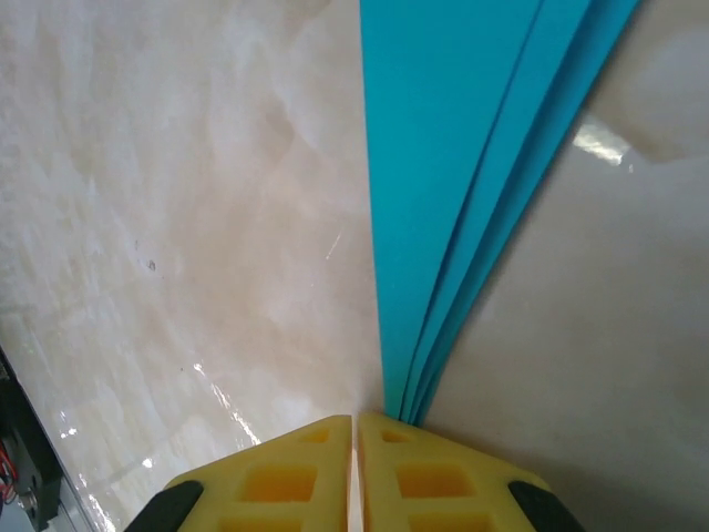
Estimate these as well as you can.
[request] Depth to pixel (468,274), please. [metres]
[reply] It's 0.072 meters away.
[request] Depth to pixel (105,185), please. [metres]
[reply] It's 0.149 meters away.
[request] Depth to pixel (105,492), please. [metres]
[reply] It's 0.205 meters away.
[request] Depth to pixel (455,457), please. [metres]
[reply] It's 0.070 meters away.
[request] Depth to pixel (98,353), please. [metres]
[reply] It's 0.179 meters away.
